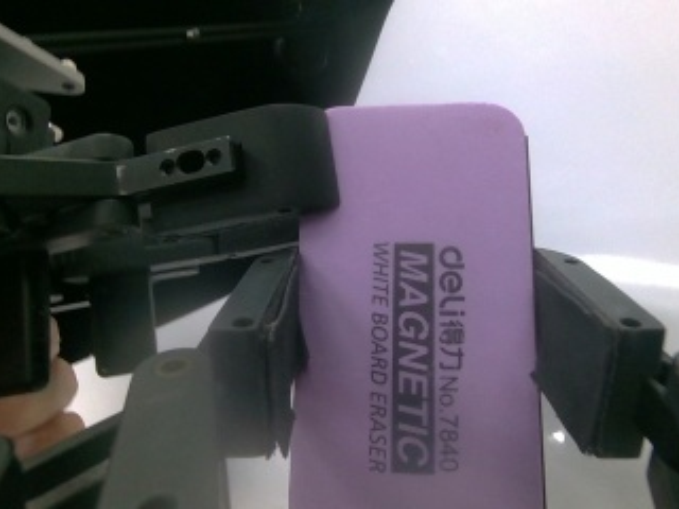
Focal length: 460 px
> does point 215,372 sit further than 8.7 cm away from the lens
no
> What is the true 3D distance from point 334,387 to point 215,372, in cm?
2.5 cm
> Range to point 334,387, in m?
0.086 m
